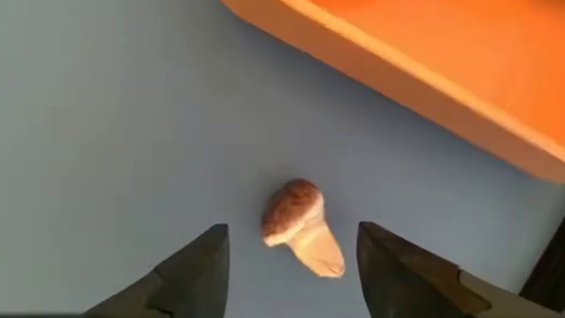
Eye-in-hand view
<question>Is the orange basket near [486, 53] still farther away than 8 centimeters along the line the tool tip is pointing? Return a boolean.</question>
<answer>false</answer>
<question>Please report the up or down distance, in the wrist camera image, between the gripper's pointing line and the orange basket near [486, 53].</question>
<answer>up 5.3 centimeters</answer>
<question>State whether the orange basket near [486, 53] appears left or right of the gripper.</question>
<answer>right</answer>
